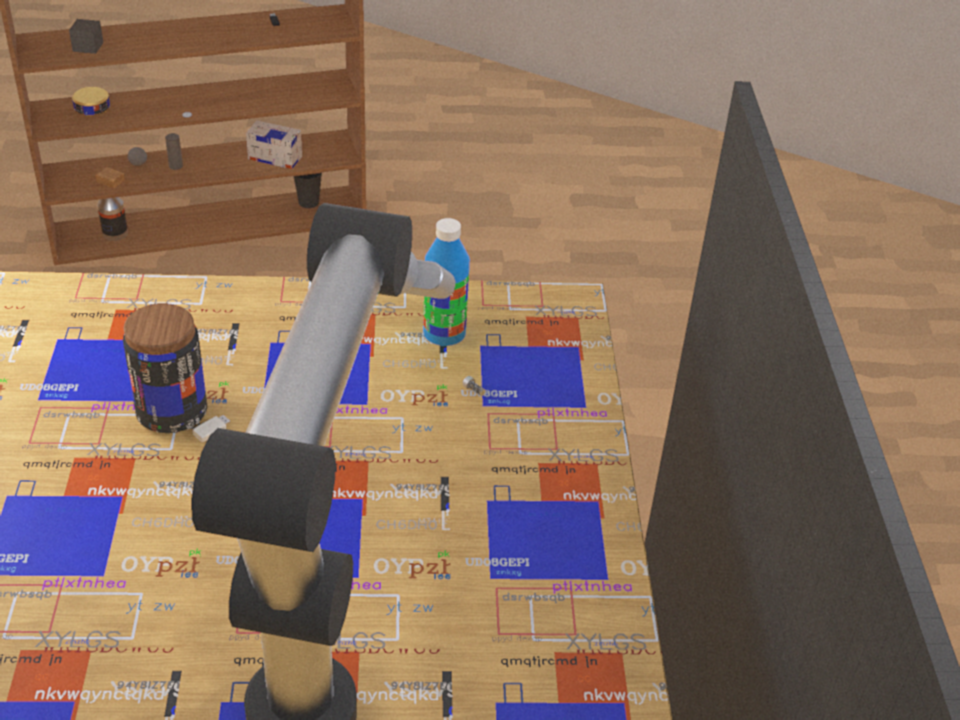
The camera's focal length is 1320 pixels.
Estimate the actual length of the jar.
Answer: Roughly 0.15 metres
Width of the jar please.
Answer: Roughly 0.08 metres
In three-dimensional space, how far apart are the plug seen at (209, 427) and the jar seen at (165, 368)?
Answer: Roughly 0.11 metres
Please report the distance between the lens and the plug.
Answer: Roughly 1.58 metres
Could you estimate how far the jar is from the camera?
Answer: Roughly 1.51 metres
